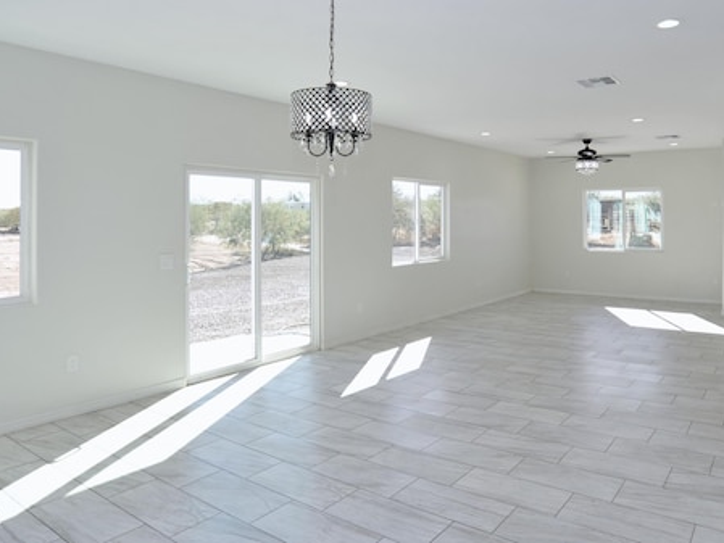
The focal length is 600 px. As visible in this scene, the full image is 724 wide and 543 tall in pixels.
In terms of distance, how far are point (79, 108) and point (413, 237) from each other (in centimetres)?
456

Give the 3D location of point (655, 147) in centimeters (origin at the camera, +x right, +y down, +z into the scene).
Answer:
(459, -194, 913)

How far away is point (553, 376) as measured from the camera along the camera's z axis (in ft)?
17.0

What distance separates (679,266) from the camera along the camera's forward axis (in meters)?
9.64

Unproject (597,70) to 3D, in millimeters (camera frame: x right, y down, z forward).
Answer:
(1805, -1545, 4511)

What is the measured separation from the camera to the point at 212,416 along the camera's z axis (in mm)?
4348

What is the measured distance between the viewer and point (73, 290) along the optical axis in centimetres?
441

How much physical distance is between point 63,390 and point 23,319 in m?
0.58

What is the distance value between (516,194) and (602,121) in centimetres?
377

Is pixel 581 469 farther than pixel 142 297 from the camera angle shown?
No

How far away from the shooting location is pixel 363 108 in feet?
10.2

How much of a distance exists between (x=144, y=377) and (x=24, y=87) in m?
2.23

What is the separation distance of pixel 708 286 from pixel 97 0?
9411 millimetres

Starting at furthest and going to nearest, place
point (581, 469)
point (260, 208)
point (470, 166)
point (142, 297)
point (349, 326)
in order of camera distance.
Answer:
point (470, 166) > point (349, 326) > point (260, 208) > point (142, 297) > point (581, 469)

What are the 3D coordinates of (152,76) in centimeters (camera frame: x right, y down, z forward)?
(-161, -151, 481)

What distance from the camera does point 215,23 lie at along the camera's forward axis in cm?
362

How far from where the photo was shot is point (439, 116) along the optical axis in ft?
21.6

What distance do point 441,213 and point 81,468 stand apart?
6065 millimetres

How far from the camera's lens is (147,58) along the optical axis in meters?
4.37

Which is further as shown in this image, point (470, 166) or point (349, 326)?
point (470, 166)

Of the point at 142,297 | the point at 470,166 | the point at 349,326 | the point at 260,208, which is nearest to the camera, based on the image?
the point at 142,297

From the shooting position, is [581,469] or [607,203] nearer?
[581,469]

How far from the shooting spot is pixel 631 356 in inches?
229
